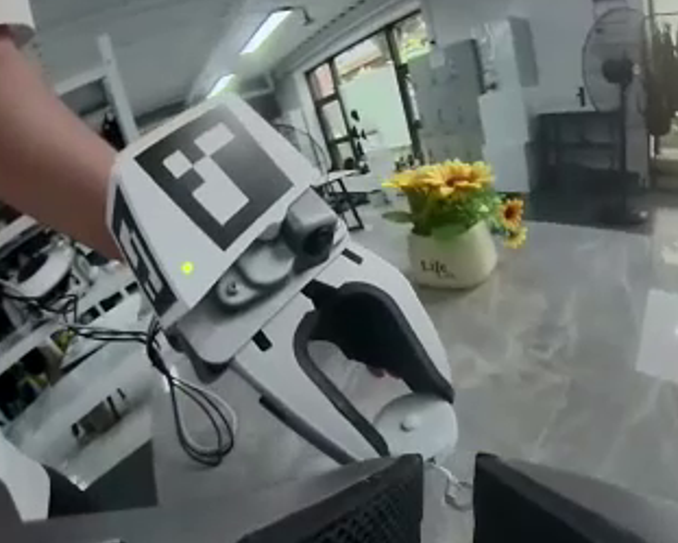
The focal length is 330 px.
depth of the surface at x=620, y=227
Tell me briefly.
Roughly 1.72m.
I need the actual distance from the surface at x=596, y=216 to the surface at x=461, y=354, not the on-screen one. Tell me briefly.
approx 2.47m
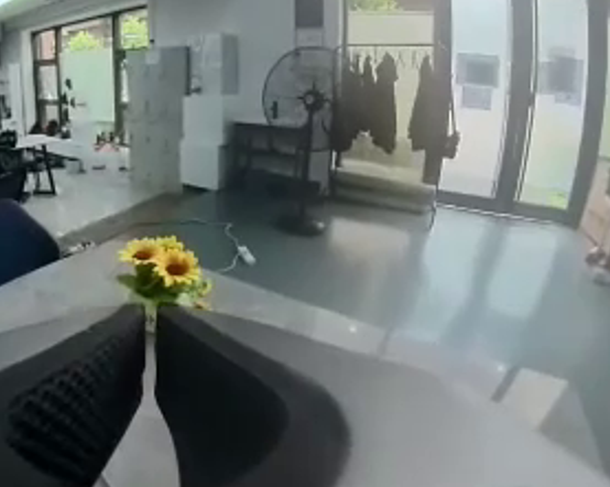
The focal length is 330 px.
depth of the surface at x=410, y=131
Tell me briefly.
Roughly 3.22m.
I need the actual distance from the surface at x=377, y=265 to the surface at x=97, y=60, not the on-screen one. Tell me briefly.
approx 4.78m
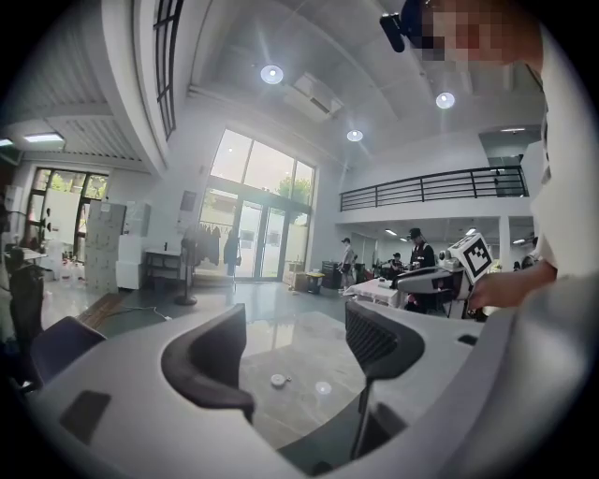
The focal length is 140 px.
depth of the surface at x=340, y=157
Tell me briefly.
Roughly 5.28m.
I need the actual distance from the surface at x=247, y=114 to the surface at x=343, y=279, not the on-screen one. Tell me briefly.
approx 5.77m
